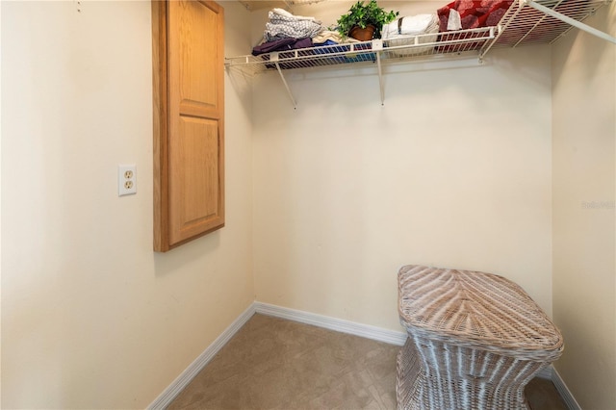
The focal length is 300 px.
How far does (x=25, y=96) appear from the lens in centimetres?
88

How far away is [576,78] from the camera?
4.42 ft

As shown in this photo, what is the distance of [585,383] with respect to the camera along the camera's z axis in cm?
131

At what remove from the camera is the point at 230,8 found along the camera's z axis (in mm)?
1853

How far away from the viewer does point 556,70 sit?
149cm

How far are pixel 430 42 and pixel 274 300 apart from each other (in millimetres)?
1928

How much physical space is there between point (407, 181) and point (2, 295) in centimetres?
183

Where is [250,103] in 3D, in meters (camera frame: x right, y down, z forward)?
(-0.41, -0.72, 2.12)

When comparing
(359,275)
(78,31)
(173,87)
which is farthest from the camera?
(359,275)

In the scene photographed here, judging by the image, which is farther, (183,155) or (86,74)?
(183,155)

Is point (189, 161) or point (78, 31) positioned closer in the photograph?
point (78, 31)

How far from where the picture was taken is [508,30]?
1.36 metres

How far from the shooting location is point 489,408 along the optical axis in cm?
120

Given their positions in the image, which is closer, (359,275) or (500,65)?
(500,65)

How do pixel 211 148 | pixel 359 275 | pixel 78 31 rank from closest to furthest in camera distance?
pixel 78 31 < pixel 211 148 < pixel 359 275

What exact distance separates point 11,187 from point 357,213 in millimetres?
1624

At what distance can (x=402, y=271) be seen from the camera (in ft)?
5.57

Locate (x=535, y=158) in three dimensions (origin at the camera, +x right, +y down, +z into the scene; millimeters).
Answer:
(1218, -250, 1594)

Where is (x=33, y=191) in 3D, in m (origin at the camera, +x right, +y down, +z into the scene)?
(-0.84, -0.04, 0.91)

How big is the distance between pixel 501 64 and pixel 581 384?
1.61 m

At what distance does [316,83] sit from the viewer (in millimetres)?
1973

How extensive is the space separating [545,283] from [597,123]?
88cm

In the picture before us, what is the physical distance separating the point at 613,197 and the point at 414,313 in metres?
0.87
